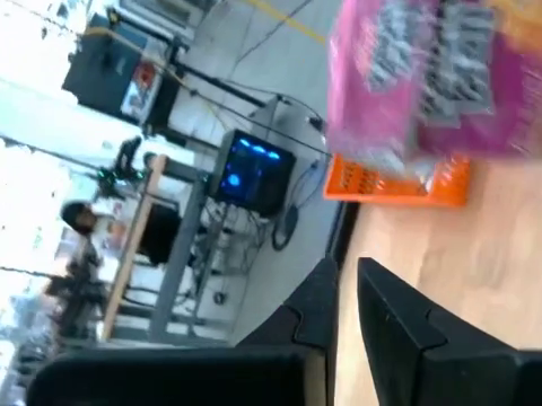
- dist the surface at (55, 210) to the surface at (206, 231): 1.30 m
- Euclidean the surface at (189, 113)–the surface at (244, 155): 1.07 m
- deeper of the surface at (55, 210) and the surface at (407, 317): the surface at (55, 210)
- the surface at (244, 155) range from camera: 2.48 m
